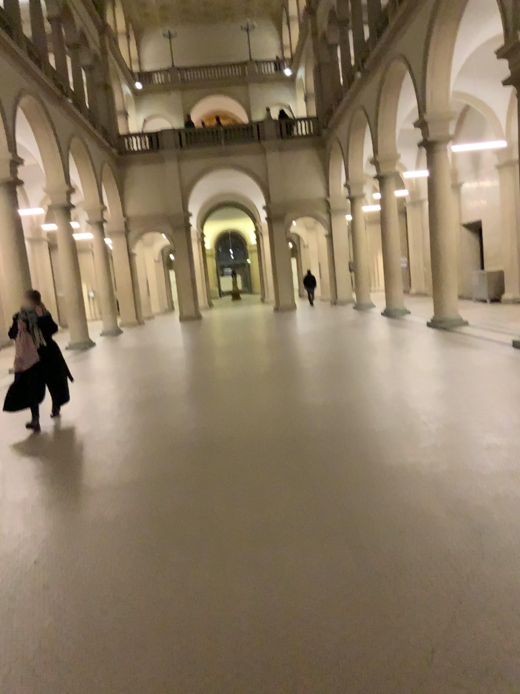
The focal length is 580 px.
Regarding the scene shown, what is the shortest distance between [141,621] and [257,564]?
2.36 ft

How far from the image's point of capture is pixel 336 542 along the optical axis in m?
3.38

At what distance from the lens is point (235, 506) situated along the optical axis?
159 inches

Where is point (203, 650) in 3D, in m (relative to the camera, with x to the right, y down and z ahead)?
(-0.24, 1.35, 2.50)

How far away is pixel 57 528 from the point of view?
397 centimetres

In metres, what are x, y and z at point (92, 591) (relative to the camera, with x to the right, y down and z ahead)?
(-0.89, 1.35, 3.09)

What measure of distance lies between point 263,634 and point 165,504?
179 cm

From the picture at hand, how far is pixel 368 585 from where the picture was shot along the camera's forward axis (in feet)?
9.48

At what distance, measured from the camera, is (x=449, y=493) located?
12.9ft

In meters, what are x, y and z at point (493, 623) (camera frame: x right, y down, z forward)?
(1.02, 1.24, 2.51)

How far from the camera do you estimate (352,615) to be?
8.72ft

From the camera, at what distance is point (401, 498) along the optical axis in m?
3.91

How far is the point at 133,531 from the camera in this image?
3.80m

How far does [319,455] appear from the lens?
16.3ft
